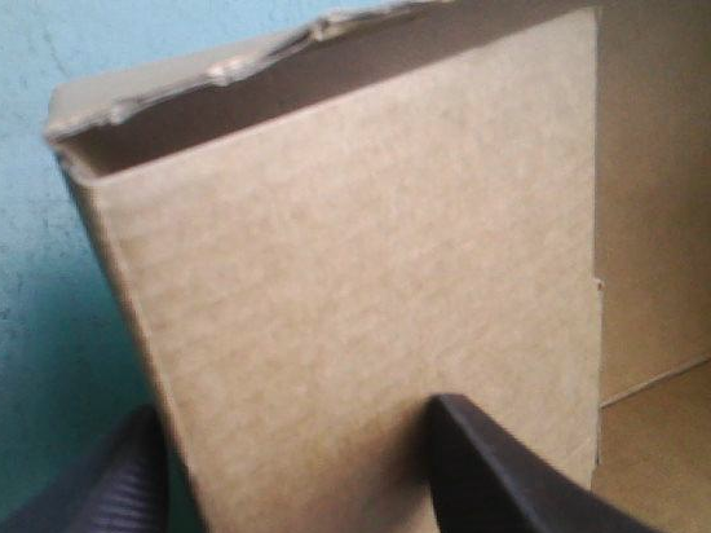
Query: Estimate how far the box near <344, 220> sits to the left or right of the gripper tips. Answer in a sentence.
Result: The left/right displacement of the box near <344, 220> relative to the tool tip is 6 millimeters to the right.
Query: vertical offset of the box near <344, 220> from the tool axis in the gripper's own frame? Answer in a sentence.
Result: To line the gripper up with the box near <344, 220> in its own frame, it must move 46 millimeters up.
